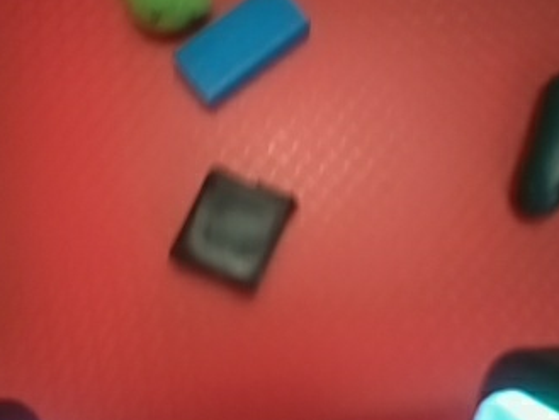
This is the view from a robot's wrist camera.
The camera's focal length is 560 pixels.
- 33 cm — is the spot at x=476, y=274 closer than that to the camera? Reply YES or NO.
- YES
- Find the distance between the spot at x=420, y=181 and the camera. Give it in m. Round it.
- It's roughly 0.27 m from the lens.
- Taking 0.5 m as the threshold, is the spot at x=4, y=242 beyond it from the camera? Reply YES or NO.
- NO
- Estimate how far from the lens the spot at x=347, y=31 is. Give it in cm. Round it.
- It's about 28 cm away.
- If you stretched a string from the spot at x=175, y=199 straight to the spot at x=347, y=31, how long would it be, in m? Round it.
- Straight line: 0.12 m.
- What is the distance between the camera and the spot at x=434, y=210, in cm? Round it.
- The depth is 27 cm.
